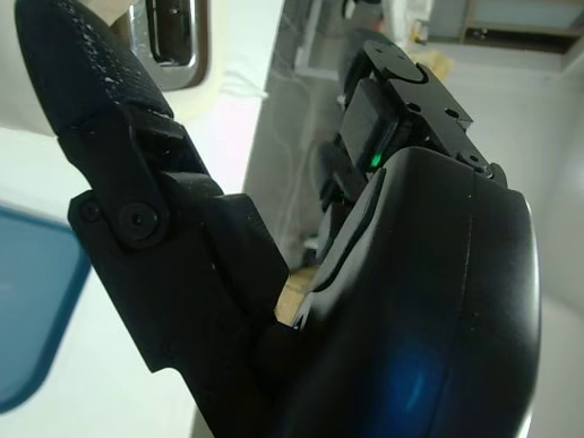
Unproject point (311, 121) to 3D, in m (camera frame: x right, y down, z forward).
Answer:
(0.166, -0.815, 2.861)

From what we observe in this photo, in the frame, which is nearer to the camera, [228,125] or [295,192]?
[228,125]

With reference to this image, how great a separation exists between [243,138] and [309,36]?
2066 mm

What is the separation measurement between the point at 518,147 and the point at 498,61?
51.53 inches

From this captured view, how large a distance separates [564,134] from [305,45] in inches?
159.07

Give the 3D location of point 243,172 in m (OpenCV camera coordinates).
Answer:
(-0.085, -0.082, 0.606)

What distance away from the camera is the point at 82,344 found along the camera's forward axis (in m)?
0.358

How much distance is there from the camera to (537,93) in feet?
14.999

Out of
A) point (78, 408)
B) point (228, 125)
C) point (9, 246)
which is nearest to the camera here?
point (9, 246)

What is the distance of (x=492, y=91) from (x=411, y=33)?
3.694 m

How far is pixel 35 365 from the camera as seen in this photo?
1.035ft

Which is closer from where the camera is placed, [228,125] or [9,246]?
[9,246]

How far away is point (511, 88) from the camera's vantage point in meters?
4.644

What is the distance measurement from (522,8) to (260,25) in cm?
515.1

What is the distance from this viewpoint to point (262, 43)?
535 mm

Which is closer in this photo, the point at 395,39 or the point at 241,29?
the point at 241,29

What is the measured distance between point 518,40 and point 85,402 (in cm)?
609.3

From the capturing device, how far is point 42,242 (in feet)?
0.969

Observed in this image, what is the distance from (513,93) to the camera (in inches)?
182.20

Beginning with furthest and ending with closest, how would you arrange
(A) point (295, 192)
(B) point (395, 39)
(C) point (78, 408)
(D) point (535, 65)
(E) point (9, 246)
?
1. (D) point (535, 65)
2. (A) point (295, 192)
3. (B) point (395, 39)
4. (C) point (78, 408)
5. (E) point (9, 246)

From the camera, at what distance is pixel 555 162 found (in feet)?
14.199

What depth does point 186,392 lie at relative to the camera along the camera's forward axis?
58.9cm

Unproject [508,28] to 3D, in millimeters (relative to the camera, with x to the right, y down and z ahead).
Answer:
(2902, -2546, 4517)
